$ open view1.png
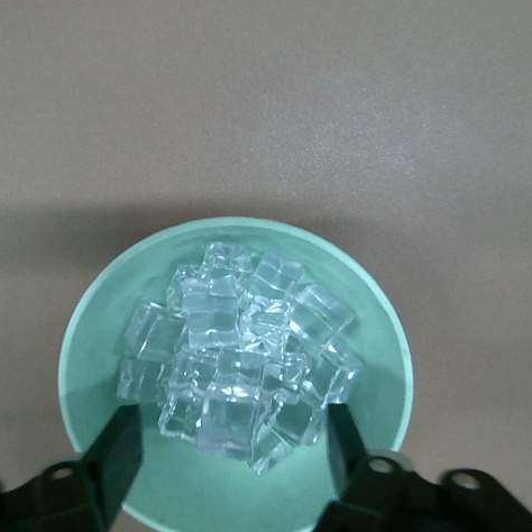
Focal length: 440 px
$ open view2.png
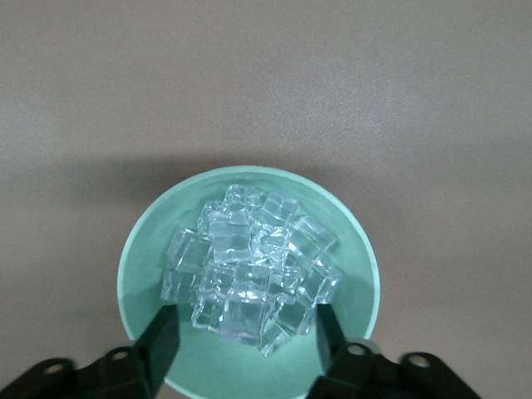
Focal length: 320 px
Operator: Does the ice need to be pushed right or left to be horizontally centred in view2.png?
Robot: right
